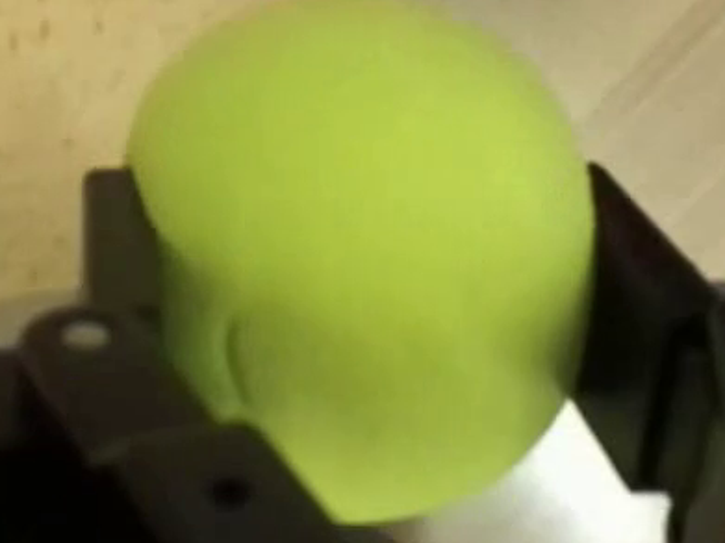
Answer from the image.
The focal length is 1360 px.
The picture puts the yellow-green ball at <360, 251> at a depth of 143 mm.
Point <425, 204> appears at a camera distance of 144 mm.
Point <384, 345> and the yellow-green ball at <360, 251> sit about 10 mm from each other.
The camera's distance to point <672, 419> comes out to 136 mm.
